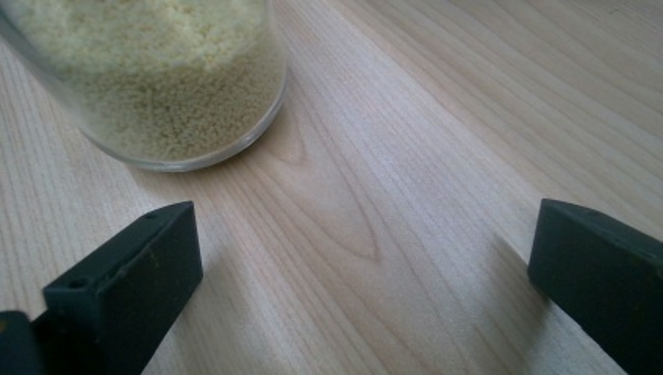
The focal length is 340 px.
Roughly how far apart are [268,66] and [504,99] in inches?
4.07

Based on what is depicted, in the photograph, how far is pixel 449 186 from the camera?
128 mm

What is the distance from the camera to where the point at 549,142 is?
13.8cm

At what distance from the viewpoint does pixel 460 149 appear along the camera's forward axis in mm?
137

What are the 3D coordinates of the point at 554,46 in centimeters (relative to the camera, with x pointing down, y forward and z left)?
(-7.0, 16.6, -11.0)

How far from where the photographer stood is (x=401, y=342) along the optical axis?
0.338 ft

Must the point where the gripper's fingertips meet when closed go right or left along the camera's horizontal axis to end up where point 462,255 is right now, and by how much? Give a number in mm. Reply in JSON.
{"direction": "right", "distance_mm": 36}

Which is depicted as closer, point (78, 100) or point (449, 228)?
point (78, 100)

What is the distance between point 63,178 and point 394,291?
0.13m

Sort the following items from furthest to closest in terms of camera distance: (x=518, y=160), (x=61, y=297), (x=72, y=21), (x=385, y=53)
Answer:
(x=385, y=53) → (x=518, y=160) → (x=72, y=21) → (x=61, y=297)

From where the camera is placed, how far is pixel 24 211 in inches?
4.87

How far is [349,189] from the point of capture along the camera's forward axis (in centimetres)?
12.8

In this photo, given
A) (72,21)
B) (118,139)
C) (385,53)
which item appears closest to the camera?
(72,21)

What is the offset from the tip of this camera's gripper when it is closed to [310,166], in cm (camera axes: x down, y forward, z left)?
(-1.5, 2.1, 1.7)

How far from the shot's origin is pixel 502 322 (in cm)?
10.6

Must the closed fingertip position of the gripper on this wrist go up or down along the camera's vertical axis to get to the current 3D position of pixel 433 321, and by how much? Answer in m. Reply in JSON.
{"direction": "down", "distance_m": 0.035}

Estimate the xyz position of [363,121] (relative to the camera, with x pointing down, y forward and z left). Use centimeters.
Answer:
(-2.8, 14.4, -1.4)

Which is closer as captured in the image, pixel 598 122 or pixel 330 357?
pixel 330 357

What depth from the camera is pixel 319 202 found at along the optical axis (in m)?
0.13

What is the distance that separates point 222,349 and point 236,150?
6.6 cm

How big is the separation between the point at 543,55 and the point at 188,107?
163 millimetres

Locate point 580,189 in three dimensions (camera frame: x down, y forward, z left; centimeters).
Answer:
(0.1, 12.8, -9.5)

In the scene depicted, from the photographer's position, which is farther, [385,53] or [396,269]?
[385,53]

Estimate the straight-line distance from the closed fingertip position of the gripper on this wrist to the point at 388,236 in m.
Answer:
0.02

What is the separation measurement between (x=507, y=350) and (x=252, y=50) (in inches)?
4.76

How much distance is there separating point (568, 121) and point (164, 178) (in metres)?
0.17

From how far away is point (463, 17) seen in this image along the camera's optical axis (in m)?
0.18
